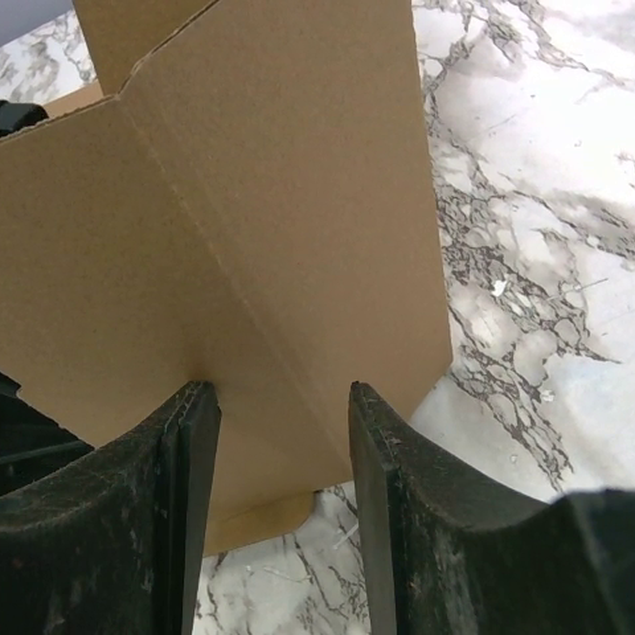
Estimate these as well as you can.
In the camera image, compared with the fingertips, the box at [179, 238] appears higher.
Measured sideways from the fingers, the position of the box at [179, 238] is 2 centimeters to the left.
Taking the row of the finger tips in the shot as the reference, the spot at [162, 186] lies above it.
